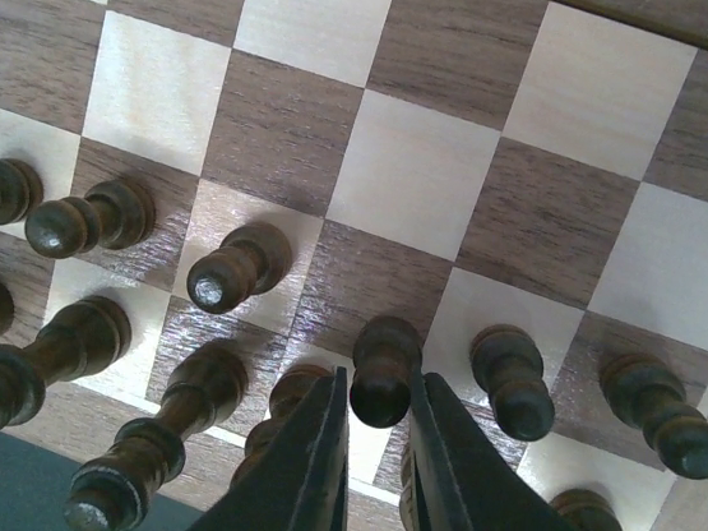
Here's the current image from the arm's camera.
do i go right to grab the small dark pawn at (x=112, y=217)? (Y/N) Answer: N
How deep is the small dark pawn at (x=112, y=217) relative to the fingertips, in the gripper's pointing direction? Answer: around 2.3 cm
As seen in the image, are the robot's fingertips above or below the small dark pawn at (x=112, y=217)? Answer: below
